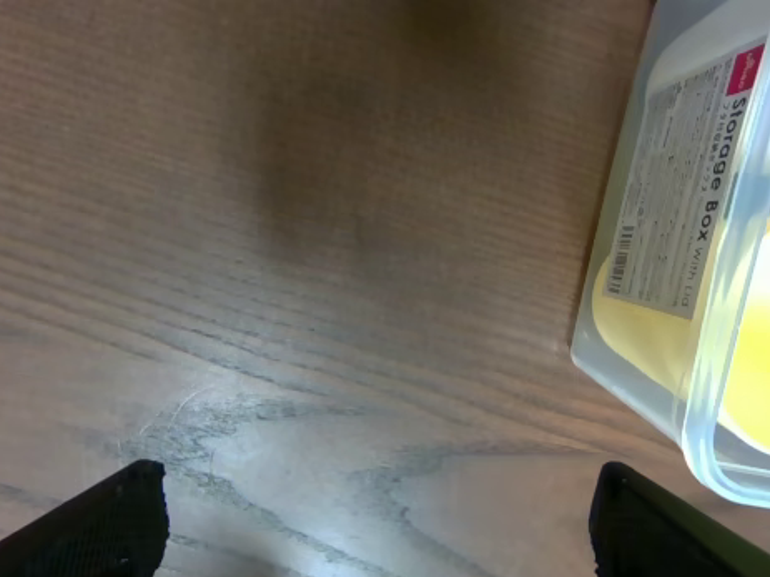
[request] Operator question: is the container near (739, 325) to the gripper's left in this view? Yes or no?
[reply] no
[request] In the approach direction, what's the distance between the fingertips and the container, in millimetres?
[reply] about 53 millimetres
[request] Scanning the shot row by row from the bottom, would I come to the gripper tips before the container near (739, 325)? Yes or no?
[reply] yes
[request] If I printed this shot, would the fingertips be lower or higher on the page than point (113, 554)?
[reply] higher
